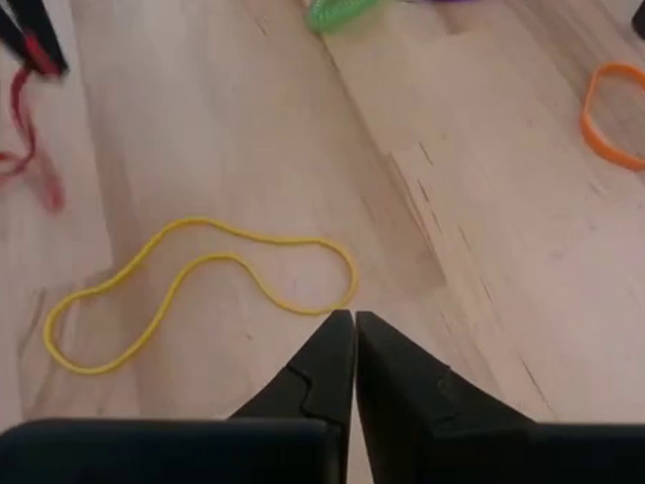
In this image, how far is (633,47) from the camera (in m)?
0.260

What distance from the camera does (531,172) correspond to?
8.84 inches

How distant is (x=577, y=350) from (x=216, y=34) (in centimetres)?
25.3

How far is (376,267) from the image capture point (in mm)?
204

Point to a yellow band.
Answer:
(208, 257)

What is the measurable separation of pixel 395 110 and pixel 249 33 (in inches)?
4.05

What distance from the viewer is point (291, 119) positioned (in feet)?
0.795

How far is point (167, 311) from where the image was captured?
0.197m

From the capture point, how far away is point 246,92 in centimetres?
25.1

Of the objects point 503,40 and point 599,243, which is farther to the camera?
point 503,40

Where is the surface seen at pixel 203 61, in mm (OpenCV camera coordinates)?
(-68, -104, 262)

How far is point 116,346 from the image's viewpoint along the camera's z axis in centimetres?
19.1

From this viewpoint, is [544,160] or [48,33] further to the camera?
[544,160]

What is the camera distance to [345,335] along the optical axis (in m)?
0.089

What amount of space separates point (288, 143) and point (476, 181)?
0.095 metres

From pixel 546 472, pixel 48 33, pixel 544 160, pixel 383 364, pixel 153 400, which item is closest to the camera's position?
pixel 546 472

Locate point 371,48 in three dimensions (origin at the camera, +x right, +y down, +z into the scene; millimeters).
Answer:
(28, -111, 264)

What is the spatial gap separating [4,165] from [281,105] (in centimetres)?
14.7
